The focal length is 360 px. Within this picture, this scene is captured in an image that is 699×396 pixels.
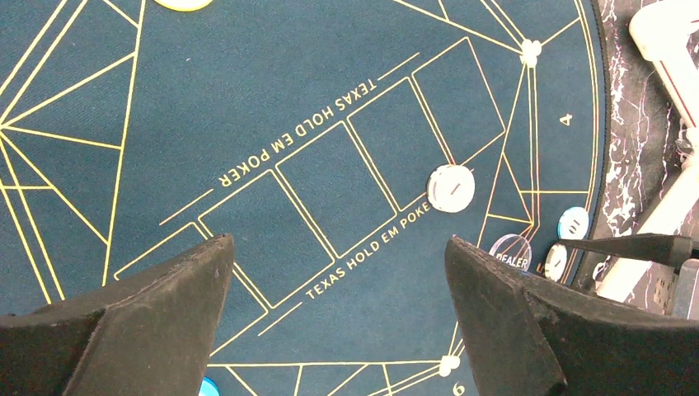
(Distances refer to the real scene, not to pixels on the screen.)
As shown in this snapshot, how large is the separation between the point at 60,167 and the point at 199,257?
0.504ft

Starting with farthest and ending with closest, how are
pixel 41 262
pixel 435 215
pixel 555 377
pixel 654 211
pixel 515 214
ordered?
1. pixel 654 211
2. pixel 515 214
3. pixel 435 215
4. pixel 41 262
5. pixel 555 377

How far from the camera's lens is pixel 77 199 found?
0.212 metres

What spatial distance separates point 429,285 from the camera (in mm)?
316

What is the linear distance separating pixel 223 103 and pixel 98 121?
73mm

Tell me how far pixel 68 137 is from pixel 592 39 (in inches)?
16.89

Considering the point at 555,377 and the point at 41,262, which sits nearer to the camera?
the point at 555,377

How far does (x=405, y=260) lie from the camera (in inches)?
11.90

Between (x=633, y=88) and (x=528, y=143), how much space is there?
152 millimetres

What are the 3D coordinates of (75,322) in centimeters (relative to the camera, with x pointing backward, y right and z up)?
(-6.3, -4.8, -2.2)

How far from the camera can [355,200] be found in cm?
27.6

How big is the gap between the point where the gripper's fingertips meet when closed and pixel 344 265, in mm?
138

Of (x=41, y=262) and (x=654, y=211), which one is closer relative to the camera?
(x=41, y=262)

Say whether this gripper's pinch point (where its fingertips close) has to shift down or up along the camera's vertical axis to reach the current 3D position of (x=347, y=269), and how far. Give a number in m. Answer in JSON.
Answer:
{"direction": "down", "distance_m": 0.036}

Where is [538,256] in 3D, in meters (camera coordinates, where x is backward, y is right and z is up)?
(-0.357, 0.197, -0.055)

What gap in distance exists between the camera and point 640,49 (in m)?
0.350

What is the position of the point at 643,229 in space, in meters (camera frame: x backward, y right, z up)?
(-0.395, 0.337, -0.032)

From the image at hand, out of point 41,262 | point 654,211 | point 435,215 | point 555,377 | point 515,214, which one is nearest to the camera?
point 555,377

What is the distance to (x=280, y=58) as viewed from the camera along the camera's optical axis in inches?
9.37

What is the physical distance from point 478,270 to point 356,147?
0.560ft

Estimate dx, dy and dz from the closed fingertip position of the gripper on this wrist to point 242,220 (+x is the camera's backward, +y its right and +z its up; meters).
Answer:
(-0.100, -0.068, 0.004)

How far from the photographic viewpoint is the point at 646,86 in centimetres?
37.3

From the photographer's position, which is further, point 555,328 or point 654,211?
point 654,211

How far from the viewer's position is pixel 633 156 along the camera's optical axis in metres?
0.385

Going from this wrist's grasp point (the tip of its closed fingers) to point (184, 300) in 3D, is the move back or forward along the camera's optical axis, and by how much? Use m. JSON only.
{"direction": "back", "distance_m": 0.044}

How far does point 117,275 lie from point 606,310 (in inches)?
10.00

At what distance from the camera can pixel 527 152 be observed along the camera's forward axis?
0.327m
